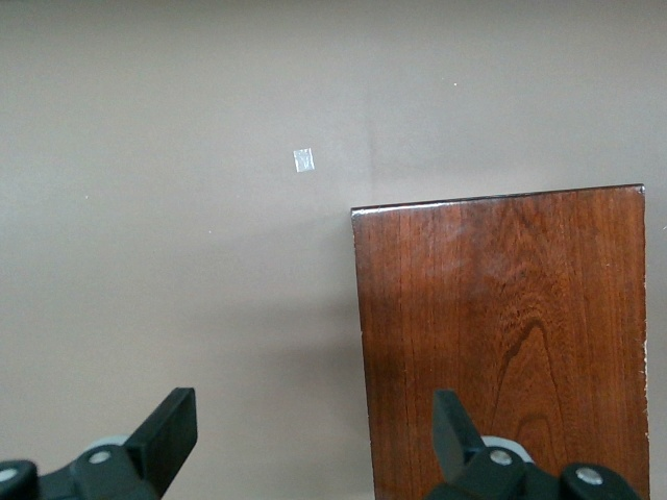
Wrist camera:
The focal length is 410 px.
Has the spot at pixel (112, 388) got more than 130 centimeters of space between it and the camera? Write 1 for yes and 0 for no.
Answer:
0
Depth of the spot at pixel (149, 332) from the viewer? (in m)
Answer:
0.585 meters
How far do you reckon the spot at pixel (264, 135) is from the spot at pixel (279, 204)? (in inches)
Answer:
3.8 inches
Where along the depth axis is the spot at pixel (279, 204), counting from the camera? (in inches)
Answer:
22.1 inches
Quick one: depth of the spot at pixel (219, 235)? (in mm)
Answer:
569 millimeters
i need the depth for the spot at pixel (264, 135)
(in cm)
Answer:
55.4 centimeters
